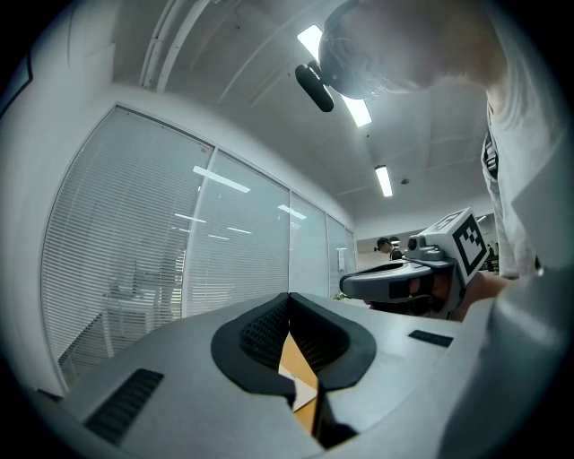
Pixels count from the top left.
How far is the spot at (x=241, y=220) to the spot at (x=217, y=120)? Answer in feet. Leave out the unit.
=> 4.1
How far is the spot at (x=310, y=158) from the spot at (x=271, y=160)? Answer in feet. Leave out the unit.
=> 4.6
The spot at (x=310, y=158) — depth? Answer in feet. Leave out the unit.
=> 9.3
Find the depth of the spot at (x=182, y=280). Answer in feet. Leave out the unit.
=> 2.7
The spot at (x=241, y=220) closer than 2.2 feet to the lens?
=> No.
